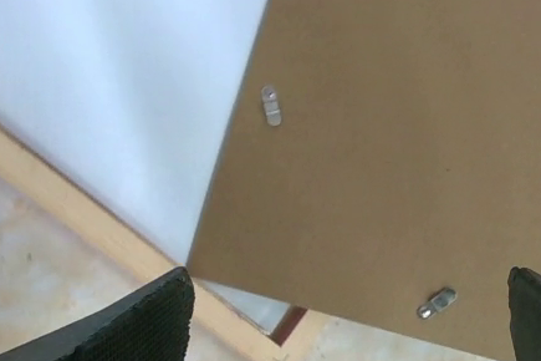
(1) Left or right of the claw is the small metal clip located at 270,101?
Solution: left
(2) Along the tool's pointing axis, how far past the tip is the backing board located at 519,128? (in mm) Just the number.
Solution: 143
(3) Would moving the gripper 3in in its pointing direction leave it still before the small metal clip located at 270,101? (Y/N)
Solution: Y.
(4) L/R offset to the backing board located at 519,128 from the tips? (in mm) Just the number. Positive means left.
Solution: -92
